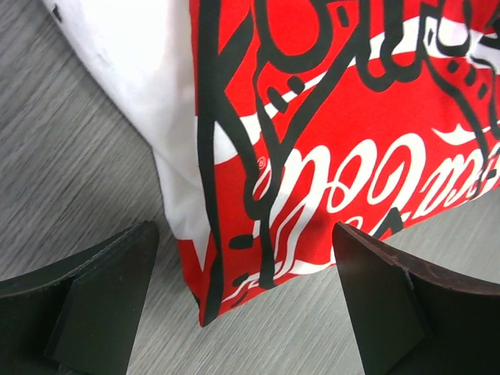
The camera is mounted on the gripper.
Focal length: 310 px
hand lateral shift for the t-shirt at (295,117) - Right: 2.4 centimeters
the t-shirt forward distance from tips along the tool axis - 3.0 centimeters
